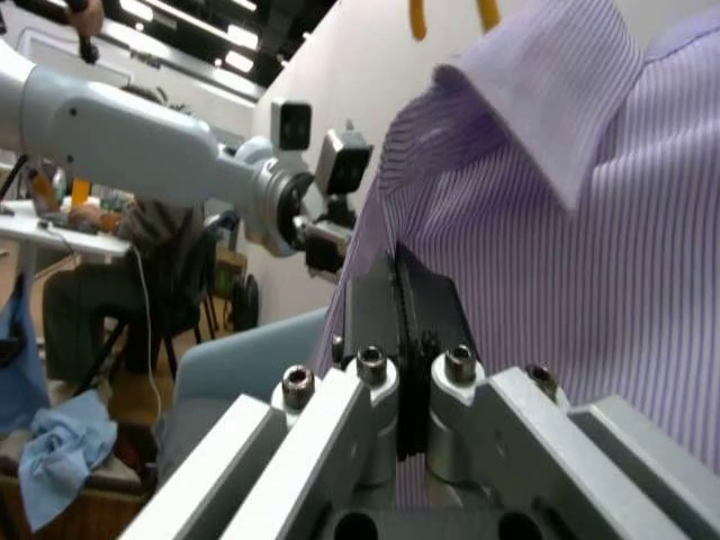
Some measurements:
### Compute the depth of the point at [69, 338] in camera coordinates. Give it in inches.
55.5in

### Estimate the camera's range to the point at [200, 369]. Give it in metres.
1.233m

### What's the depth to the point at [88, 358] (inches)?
57.0in

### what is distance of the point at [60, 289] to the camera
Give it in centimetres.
138.8cm

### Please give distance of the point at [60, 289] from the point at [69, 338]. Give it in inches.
5.7in

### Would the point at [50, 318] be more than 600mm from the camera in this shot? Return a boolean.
true

